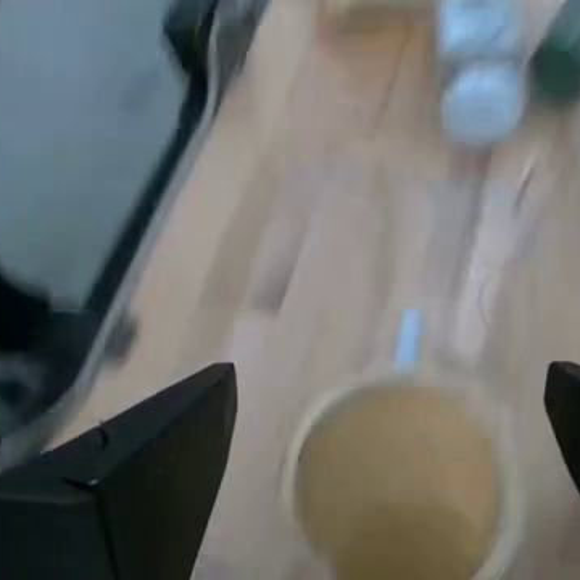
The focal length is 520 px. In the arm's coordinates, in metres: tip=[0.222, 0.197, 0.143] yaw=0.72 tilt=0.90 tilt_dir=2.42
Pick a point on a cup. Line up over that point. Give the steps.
Cup: at (397, 474)
Going straight down, the gripper lands at: (397, 418)
Offset right in the image ≈ -0.001 m
Offset up in the image ≈ -0.014 m
Image right, in the arm's axes = (cos(yaw), sin(yaw)) = (cos(0.72), sin(0.72)) = (0.752, 0.659)
Image up, in the arm's axes = (-sin(yaw), cos(yaw)) = (-0.659, 0.752)
Move = offset right × image right + offset up × image up = -0.001 × (0.752, 0.659) + (-0.014) × (-0.659, 0.752) = (0.008, -0.011) m
Goal = tip + move = (0.222, 0.197) + (0.008, -0.011) = (0.230, 0.186) m
Distance to move = √(0.008² + (-0.011)²) = 0.014 m
Lined up already (within 0.02 m)? 0.014 < 0.02, so yes
